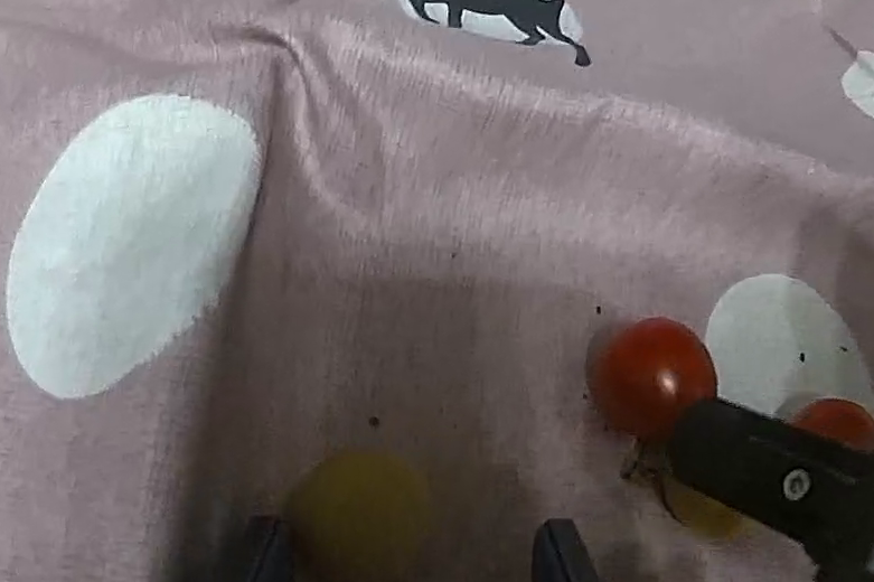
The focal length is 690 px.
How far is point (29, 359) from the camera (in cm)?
12.8
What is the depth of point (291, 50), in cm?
14.9
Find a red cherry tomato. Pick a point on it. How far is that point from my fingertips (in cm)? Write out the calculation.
Where the fingertips would meet: pixel (423, 546), depth ≈ 13.1 cm
Red cherry tomato: pixel (655, 367), depth ≈ 14.4 cm
Ahead = object depth − fingertip depth = 14.4 − 13.1 = 1.3 cm
Right of the fingertips ≈ 5.1 cm
Down from the fingertips ≈ -3.5 cm
Distance = √(ahead² + right² + down²) = √(1.3² + 5.1² + (-3.5)²) = 6.3 cm
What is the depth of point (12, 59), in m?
0.155
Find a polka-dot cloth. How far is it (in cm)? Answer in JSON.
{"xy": [275, 34], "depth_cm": 14.8}
